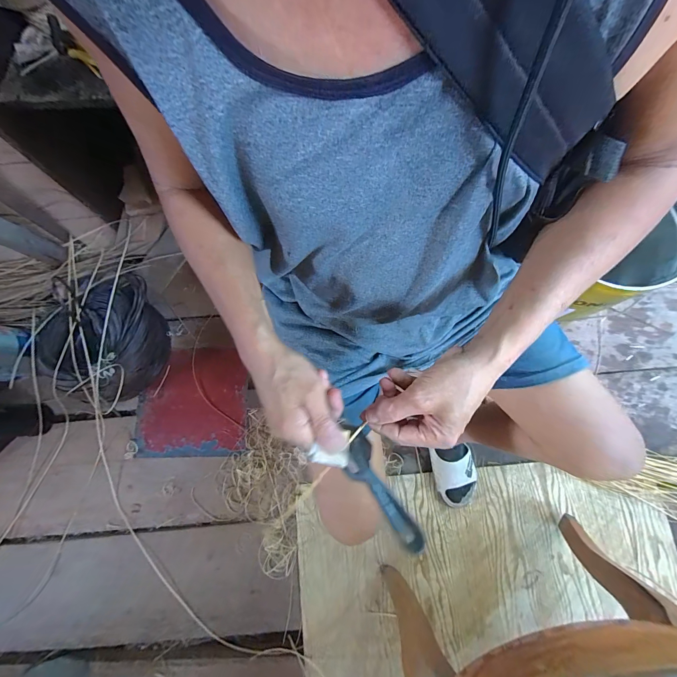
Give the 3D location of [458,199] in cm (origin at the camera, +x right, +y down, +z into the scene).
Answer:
(9.1, -10.6, 23.3)

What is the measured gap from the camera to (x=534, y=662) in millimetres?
431

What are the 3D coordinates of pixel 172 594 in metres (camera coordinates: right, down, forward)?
(-0.425, 0.656, 0.784)

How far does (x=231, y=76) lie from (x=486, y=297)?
0.339 metres

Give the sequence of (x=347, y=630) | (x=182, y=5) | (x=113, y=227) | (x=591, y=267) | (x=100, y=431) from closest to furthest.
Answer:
(x=182, y=5)
(x=591, y=267)
(x=347, y=630)
(x=100, y=431)
(x=113, y=227)

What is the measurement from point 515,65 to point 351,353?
1.121ft

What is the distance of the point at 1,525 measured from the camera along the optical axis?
2.674 feet

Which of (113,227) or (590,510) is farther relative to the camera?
(113,227)

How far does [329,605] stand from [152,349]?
0.792 m

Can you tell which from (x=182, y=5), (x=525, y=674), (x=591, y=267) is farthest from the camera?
(x=525, y=674)

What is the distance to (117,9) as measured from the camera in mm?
150

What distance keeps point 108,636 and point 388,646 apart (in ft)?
2.299

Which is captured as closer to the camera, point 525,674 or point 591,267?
point 591,267

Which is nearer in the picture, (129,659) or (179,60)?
(179,60)

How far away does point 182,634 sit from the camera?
2.525ft

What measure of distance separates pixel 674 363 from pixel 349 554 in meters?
1.029

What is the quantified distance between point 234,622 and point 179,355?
2.303ft

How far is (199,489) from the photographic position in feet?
2.739

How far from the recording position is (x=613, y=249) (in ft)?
0.857

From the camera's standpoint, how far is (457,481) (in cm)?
77.0

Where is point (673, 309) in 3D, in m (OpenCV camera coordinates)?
(0.953, -0.083, 0.868)

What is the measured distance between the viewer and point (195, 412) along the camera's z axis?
0.878 meters

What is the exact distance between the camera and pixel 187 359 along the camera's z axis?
2.953 feet
